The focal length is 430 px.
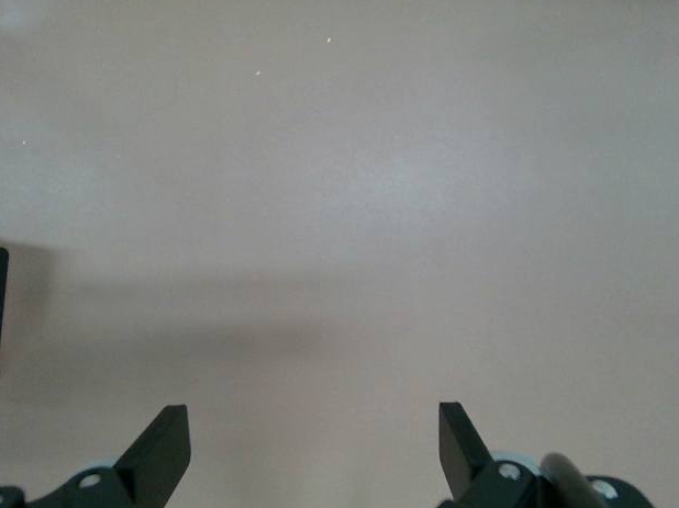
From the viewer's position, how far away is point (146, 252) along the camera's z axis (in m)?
0.643

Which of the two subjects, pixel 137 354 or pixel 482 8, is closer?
pixel 482 8

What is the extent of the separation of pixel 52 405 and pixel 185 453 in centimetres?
67.0

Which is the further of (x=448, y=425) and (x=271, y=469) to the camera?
(x=271, y=469)

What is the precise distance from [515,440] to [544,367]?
12.6 centimetres

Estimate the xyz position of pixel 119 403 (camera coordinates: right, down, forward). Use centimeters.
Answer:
(-34.5, 23.4, 66.2)

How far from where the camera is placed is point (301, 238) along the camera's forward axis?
0.641 meters

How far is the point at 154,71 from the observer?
0.621 meters

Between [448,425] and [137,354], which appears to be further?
[137,354]

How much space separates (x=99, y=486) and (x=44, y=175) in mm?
678

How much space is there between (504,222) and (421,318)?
7.60 inches

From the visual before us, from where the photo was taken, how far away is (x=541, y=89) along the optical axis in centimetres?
62.3

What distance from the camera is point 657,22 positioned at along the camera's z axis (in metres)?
0.615

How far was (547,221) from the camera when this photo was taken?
0.638m

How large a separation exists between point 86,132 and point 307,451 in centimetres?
59.2

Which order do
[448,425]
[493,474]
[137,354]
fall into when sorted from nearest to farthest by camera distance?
[493,474]
[448,425]
[137,354]

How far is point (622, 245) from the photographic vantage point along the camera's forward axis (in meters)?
0.641

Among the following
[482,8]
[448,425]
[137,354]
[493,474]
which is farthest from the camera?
[137,354]

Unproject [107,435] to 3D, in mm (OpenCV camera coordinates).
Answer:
(-367, 286, 666)

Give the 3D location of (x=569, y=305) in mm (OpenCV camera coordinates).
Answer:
(355, 80, 649)

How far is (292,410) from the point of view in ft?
2.172

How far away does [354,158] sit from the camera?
2.072 ft

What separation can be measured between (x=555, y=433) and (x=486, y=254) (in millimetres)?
311
